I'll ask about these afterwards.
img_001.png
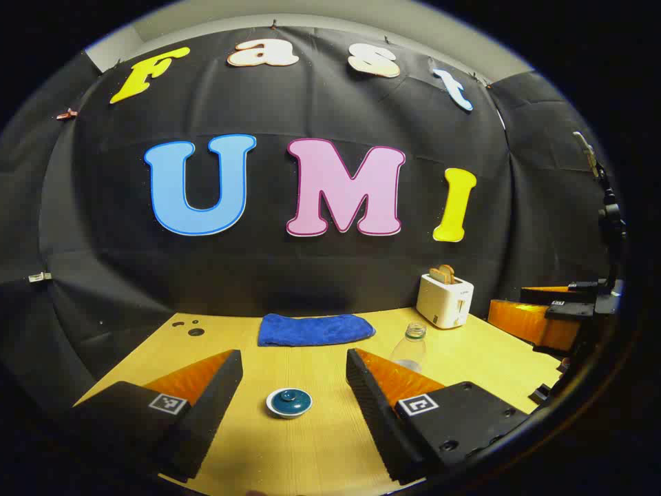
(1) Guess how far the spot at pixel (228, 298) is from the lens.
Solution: Roughly 63.1 centimeters
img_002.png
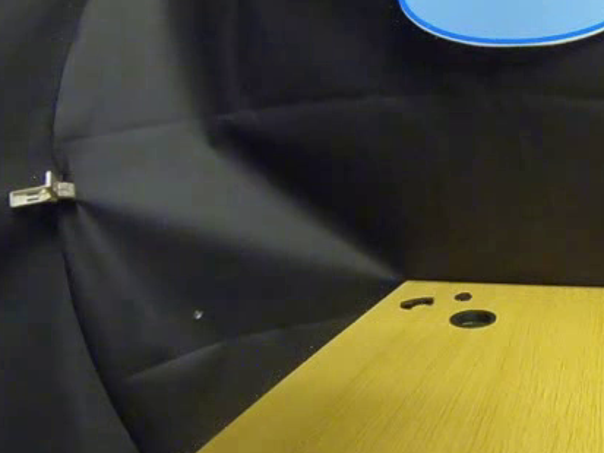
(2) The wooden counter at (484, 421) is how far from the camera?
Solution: Roughly 29.9 centimeters
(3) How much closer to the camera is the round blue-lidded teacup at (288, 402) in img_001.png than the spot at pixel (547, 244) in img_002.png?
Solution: 24.9 centimeters
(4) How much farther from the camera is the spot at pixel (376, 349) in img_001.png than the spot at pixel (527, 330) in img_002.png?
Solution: 9.7 centimeters
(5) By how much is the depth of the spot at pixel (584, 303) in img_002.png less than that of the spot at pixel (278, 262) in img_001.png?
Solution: 14.4 centimeters
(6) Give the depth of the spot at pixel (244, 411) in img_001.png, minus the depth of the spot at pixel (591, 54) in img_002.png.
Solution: -13.4 centimeters
